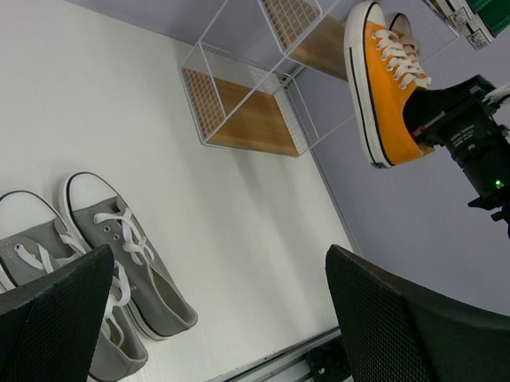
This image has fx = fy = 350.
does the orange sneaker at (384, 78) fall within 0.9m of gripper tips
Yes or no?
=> Yes
